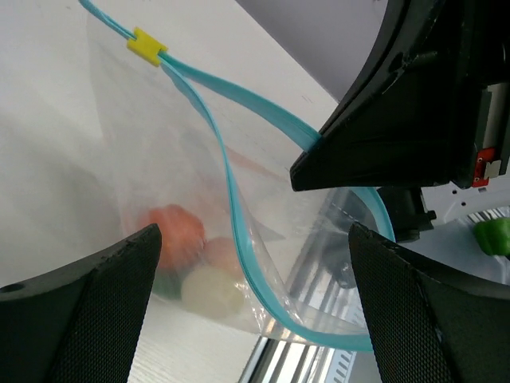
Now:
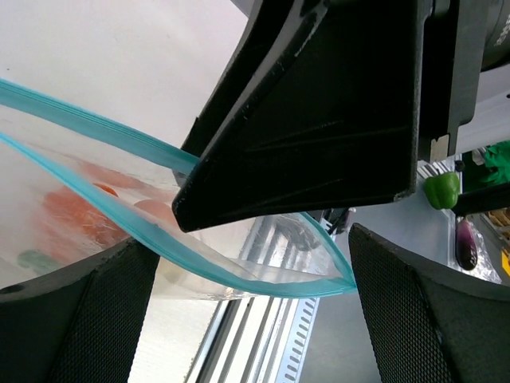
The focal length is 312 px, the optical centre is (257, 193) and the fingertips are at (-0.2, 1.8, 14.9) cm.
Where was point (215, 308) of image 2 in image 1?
[254, 345]
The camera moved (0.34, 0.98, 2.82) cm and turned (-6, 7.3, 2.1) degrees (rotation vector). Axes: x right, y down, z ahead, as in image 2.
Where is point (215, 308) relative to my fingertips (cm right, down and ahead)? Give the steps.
In image 1: (254, 345)
Lens distortion: small
With the camera's turn undone = (254, 345) rotated by (6, -7.3, -2.1) degrees = (220, 308)
Disparity in x = 220 - 215 = 5 px, too small to triangulate
Depth by eye ≈ 38.2 cm
Right of the camera = (x - centre x) × depth / focal length = (215 - 257) × 38.2 / 312 = -5.1 cm
Down from the camera = (y - centre y) × depth / focal length = (308 - 193) × 38.2 / 312 = 14.1 cm
From the fingertips = (right, down, depth) - fingertips = (-5.1, 14.1, 38.2) - (-0.2, 1.8, 14.9) = (-4.9, 12.3, 23.3) cm
Is that point where the fingertips would close? no
